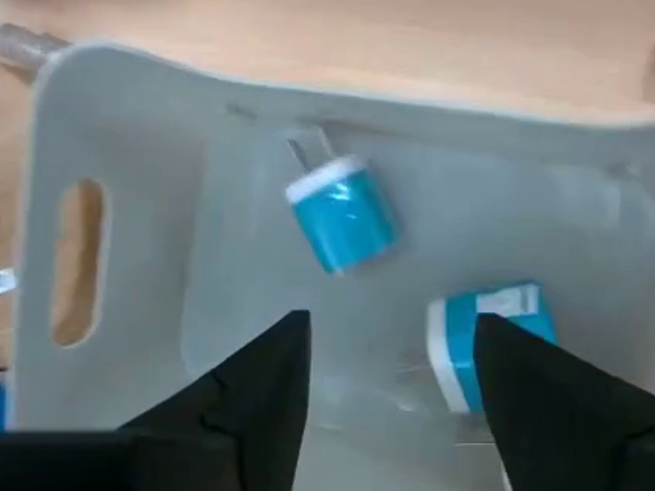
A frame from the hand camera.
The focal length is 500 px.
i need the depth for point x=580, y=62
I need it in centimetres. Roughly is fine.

approximately 17 centimetres

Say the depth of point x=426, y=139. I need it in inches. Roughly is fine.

approximately 7 inches

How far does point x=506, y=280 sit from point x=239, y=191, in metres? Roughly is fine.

approximately 0.11 metres

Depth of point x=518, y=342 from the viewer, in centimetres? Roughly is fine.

approximately 9 centimetres

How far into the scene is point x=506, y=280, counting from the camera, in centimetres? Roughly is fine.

approximately 18 centimetres

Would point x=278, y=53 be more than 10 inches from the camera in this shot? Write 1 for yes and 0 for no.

0

